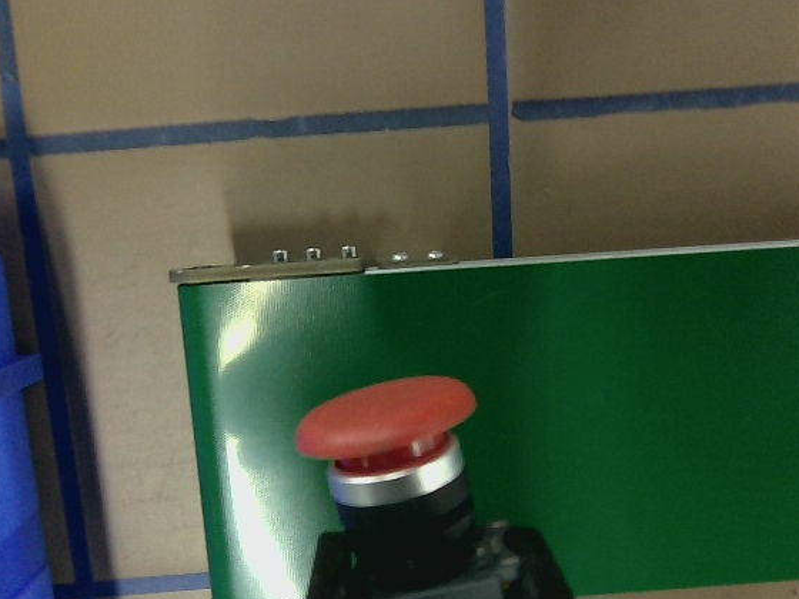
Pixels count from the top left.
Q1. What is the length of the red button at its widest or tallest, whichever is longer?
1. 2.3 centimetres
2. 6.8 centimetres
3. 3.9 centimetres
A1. 3. 3.9 centimetres

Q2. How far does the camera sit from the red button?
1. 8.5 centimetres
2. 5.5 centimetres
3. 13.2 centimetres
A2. 3. 13.2 centimetres

